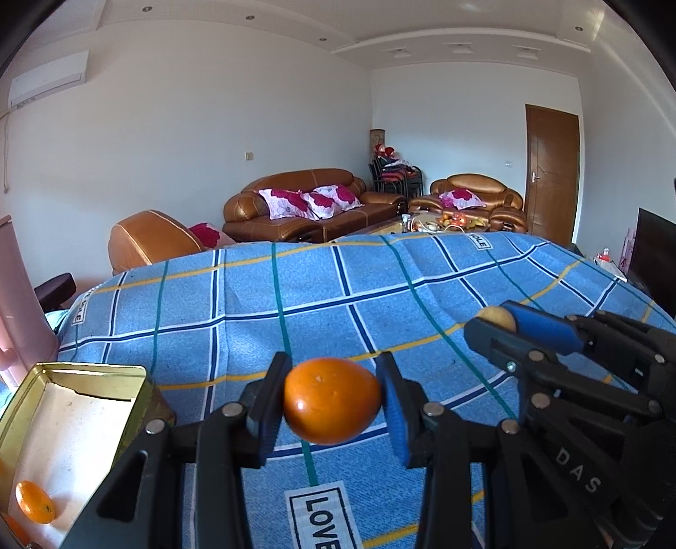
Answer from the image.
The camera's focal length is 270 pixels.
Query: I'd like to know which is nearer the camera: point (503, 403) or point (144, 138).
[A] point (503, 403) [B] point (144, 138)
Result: [A]
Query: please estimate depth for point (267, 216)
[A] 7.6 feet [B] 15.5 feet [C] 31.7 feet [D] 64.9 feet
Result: [A]
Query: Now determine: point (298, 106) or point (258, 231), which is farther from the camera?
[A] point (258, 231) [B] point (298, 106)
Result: [B]
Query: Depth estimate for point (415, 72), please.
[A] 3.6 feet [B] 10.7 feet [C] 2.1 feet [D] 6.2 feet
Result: [B]
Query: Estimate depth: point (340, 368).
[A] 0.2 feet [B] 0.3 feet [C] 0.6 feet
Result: [B]
